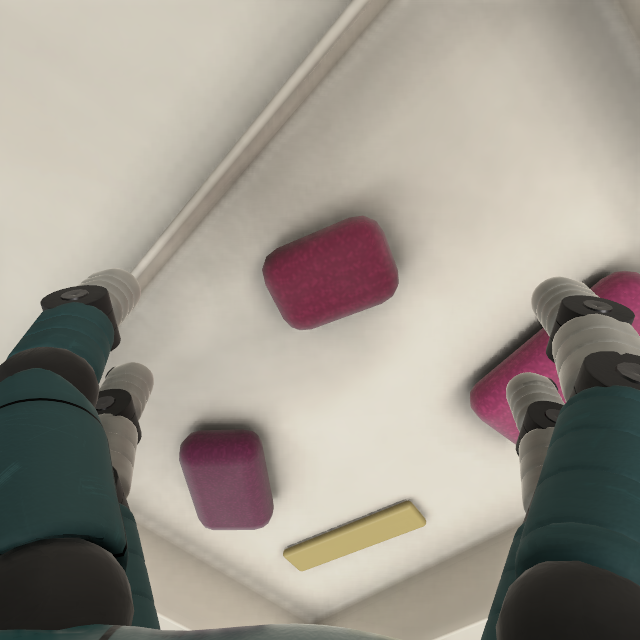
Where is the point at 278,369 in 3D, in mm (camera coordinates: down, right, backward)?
(33, -28, -259)

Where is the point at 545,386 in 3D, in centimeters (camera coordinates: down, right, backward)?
(2.3, 7.8, -13.2)

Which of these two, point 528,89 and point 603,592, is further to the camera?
point 528,89

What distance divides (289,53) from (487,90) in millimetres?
95

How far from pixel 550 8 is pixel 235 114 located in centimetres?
14.9

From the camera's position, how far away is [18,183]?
215 millimetres

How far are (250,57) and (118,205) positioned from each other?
0.352ft

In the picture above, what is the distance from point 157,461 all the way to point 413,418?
0.664 feet

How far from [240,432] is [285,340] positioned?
0.078 m

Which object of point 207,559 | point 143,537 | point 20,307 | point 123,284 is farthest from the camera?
point 207,559

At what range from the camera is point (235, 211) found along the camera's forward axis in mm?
213

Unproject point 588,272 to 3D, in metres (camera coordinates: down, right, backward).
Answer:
(-0.027, 0.153, -0.219)

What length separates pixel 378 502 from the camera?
1.029 feet

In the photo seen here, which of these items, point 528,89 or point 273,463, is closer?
point 528,89

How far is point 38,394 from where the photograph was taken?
6.4cm

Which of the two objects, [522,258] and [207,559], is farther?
[207,559]

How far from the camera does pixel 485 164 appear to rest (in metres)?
0.196

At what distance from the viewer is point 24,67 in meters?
0.190

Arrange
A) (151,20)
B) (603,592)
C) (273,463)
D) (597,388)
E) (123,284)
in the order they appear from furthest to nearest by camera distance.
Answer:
(273,463) → (151,20) → (123,284) → (597,388) → (603,592)

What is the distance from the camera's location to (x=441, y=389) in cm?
26.0

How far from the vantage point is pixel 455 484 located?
300 mm

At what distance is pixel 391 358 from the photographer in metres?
0.251

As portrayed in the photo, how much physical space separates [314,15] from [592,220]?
0.572 ft
